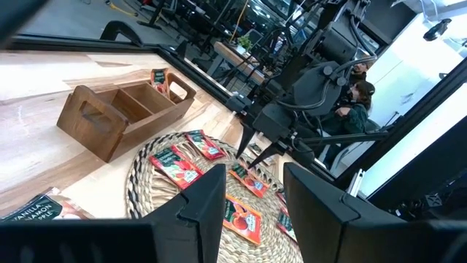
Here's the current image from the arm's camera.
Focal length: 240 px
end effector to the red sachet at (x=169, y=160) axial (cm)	23
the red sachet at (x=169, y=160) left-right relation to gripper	left
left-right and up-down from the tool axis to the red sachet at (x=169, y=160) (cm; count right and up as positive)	-11, -11
